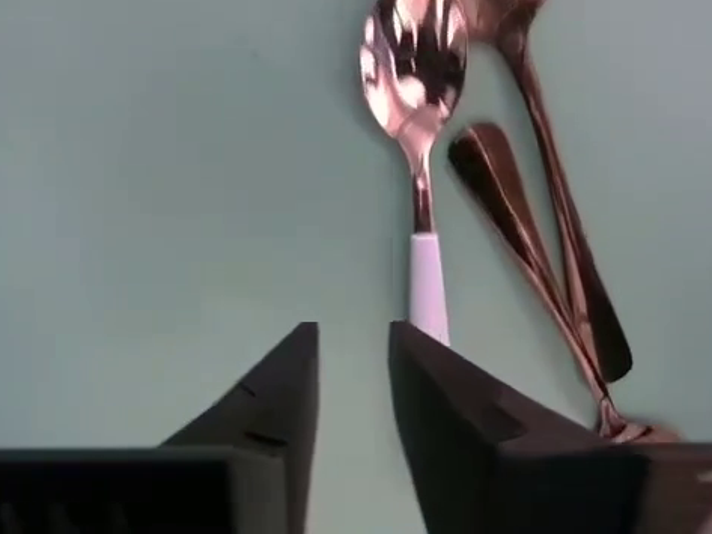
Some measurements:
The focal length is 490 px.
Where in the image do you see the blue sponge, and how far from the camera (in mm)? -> The camera can't see the blue sponge from here.
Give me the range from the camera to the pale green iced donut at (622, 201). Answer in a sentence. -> I'd need a view that shows the pale green iced donut, and this one doesn't.
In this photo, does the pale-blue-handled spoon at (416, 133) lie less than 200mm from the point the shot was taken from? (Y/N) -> Y
